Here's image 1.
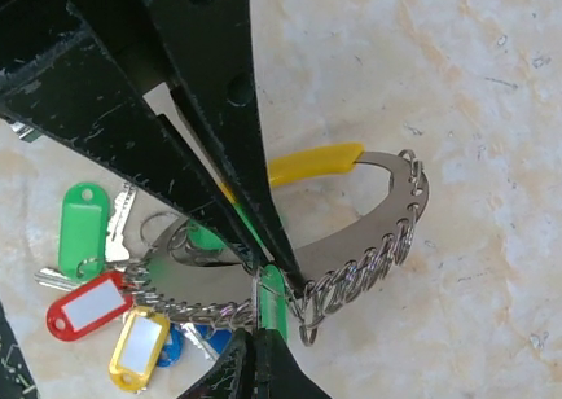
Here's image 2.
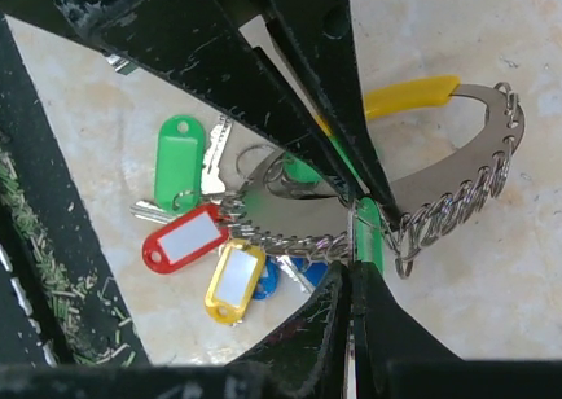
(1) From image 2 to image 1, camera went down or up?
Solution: Up.
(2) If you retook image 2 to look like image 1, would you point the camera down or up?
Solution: Up.
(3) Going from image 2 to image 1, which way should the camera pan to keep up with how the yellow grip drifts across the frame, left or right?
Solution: Left.
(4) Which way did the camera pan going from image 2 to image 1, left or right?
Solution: Right.
